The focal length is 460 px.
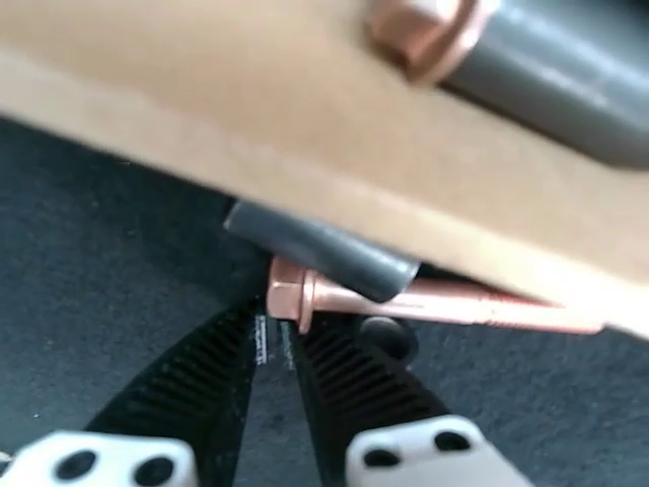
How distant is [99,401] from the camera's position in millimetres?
183

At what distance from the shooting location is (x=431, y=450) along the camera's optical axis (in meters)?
0.08

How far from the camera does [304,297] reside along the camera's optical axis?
0.11m

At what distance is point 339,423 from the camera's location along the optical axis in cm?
8.5

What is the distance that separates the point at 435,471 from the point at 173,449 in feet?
0.13

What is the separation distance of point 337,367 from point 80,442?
0.165ft

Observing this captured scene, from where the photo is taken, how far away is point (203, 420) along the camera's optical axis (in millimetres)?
85

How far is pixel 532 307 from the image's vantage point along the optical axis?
0.12 metres

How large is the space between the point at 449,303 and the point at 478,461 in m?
0.05

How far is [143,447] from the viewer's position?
0.07 metres

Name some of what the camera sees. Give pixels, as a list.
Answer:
- loose grey sleeve (325, 253)
- copper bolt (436, 305)

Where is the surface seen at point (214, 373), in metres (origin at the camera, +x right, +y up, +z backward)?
(-0.021, -0.029, -0.097)

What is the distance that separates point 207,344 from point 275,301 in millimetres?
19

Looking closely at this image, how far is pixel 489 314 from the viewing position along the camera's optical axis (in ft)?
0.41

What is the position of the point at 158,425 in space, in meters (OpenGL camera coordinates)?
(-0.028, -0.033, -0.082)
